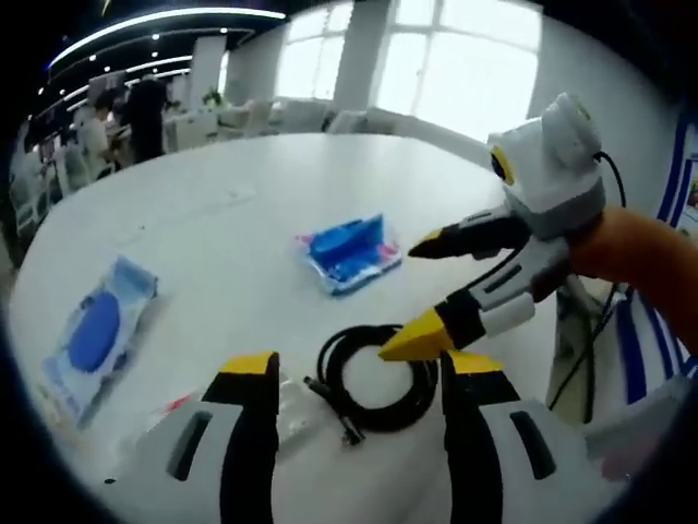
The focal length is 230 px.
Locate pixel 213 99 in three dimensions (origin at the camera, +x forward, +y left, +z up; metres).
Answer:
(2.055, 1.892, 2.020)

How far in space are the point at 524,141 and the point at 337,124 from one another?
1.283 metres

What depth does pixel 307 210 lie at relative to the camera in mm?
401

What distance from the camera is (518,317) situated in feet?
0.330

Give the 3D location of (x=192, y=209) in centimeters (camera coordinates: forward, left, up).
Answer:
(33.9, 30.4, 8.5)

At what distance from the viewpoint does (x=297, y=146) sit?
0.785 meters

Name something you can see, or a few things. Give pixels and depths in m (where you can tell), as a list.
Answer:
- coiled black cable [376,377]
- small clear packet [292,409]
- white bench [262,207]: 0.379 m

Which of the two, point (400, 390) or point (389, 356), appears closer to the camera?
point (389, 356)

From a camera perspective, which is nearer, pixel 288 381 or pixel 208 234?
pixel 288 381

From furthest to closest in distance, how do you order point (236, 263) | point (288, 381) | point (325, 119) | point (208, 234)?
1. point (325, 119)
2. point (208, 234)
3. point (236, 263)
4. point (288, 381)

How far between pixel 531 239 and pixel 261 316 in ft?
0.788

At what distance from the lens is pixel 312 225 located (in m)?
0.362

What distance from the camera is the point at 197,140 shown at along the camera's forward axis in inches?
81.50

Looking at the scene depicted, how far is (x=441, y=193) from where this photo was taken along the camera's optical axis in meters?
0.629

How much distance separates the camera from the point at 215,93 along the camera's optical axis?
2.056 metres

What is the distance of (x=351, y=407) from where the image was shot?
151 mm

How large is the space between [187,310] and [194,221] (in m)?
0.191

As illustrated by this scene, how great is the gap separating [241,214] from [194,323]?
0.219 m
